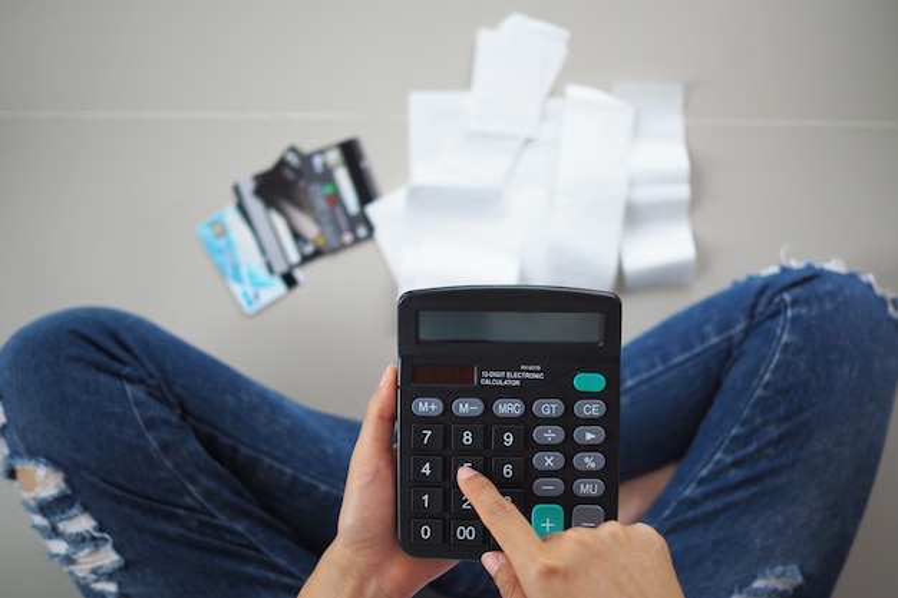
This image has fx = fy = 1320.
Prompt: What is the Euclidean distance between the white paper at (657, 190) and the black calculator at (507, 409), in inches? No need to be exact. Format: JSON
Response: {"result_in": 16}

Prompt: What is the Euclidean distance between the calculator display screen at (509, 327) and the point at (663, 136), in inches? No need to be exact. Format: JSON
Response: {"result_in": 16}

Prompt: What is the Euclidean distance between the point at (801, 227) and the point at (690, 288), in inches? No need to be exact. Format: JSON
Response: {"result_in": 4}

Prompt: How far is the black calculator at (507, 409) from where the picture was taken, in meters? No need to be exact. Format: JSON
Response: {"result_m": 0.70}

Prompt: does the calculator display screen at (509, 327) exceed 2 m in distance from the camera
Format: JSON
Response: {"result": false}

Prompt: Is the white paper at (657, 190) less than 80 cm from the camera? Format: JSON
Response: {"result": false}

